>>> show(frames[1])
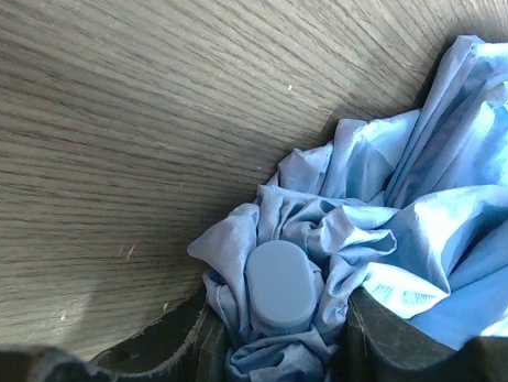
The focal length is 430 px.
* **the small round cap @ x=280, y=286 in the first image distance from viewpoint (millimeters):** 102
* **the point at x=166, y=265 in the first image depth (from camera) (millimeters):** 129
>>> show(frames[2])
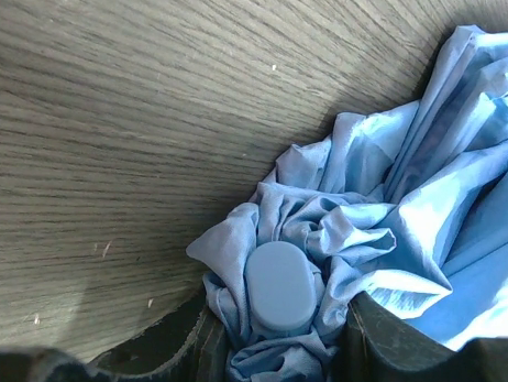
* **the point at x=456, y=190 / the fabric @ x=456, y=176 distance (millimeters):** 5
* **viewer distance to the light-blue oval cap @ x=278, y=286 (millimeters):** 102
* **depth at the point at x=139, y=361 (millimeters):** 70
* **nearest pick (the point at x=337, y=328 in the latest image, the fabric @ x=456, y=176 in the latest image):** point at x=337, y=328 in the latest image
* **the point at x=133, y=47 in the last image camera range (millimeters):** 86
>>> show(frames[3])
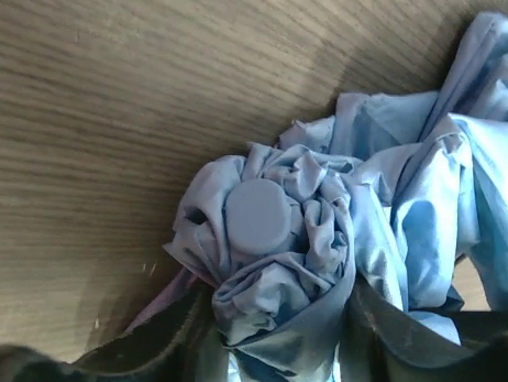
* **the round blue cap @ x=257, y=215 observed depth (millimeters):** 110
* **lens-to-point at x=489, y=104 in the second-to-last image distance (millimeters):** 154
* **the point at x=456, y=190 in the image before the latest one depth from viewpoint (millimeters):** 142
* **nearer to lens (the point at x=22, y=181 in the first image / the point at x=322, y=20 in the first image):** point at x=22, y=181 in the first image
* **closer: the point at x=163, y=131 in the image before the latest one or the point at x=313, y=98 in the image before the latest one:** point at x=163, y=131 in the image before the latest one
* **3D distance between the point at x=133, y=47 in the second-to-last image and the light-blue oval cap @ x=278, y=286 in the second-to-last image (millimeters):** 60
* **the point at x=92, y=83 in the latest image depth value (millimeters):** 95
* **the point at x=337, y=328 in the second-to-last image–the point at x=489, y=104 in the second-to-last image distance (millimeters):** 108
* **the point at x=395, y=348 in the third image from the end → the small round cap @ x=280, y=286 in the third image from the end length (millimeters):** 34
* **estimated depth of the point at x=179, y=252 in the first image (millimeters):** 130
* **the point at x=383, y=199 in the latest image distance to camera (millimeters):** 127
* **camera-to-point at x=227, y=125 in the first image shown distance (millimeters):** 116
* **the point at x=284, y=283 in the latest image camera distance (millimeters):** 104
